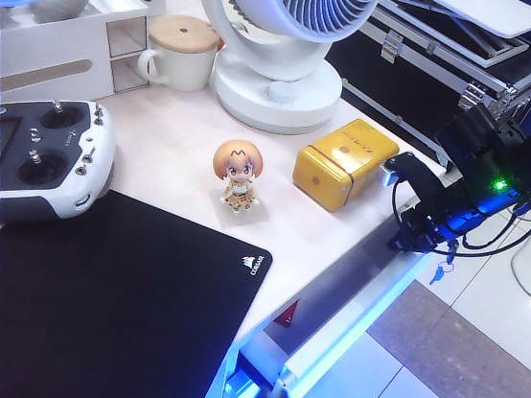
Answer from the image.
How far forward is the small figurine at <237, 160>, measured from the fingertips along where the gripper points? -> About 38.6 centimetres.
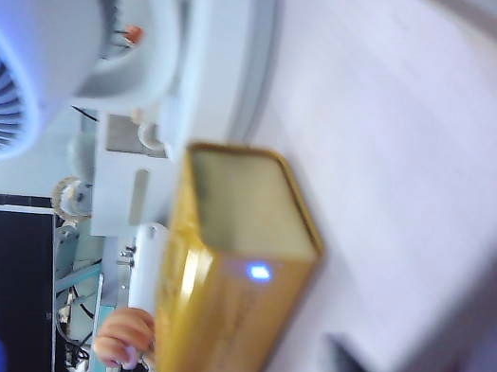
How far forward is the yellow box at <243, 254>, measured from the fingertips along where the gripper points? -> About 7.0 centimetres.
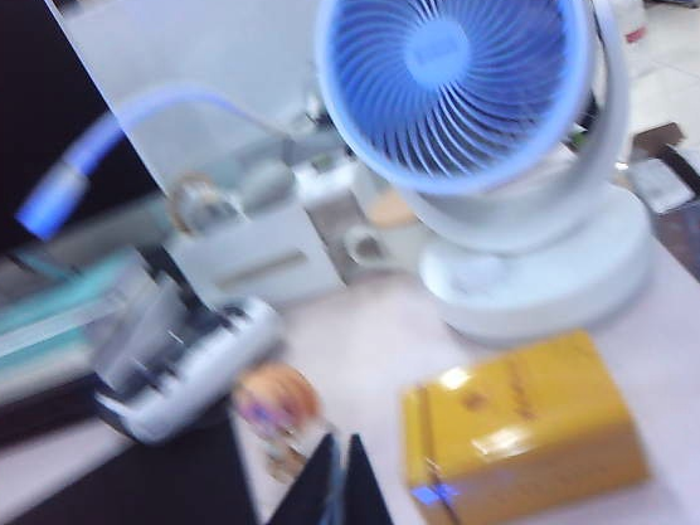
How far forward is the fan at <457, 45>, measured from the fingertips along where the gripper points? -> About 33.9 centimetres.
